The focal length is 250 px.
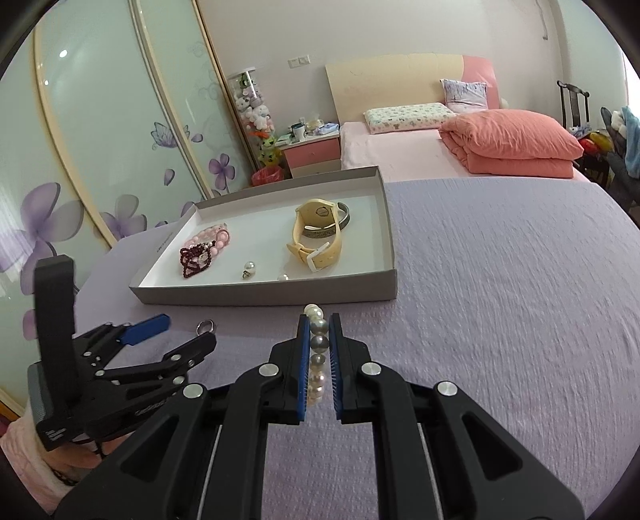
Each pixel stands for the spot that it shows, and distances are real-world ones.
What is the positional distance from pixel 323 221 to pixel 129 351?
11.43 inches

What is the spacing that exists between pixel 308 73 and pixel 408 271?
2.099 metres

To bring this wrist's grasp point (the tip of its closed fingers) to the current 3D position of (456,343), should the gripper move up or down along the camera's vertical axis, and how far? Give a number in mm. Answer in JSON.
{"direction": "down", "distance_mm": 24}

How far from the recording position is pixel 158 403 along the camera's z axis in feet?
0.344

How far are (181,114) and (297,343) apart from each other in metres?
1.725

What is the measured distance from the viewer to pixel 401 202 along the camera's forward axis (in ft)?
0.989

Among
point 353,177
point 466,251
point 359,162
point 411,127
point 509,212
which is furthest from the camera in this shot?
point 411,127

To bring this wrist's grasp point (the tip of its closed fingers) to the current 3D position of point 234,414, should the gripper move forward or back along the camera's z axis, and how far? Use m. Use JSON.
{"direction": "back", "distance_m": 0.075}

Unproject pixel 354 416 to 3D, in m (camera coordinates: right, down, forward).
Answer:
(0.010, 0.047, 0.064)

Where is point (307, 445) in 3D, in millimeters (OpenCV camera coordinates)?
(-8, 119, 126)

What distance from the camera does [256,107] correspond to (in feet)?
5.522

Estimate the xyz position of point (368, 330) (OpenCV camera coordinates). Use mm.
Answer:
(37, 54, 182)

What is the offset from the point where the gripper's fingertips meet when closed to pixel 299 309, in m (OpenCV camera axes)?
(-0.019, 0.006, 0.083)

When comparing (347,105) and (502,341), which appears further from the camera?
(347,105)

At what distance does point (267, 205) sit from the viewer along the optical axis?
369mm

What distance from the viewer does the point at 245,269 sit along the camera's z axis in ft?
0.855

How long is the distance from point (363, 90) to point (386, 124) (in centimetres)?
49.9

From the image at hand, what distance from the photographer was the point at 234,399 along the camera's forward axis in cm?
6.1

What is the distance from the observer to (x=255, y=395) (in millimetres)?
63

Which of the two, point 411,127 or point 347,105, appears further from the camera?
point 347,105

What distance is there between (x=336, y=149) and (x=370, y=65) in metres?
0.803

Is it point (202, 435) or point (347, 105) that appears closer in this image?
point (202, 435)

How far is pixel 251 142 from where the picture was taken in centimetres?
198.4

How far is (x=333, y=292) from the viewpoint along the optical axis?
0.195 meters

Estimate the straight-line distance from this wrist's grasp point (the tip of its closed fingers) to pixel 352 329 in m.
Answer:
0.064

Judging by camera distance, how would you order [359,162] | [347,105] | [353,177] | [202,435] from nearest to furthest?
[202,435] → [353,177] → [359,162] → [347,105]

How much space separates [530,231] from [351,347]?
262 mm
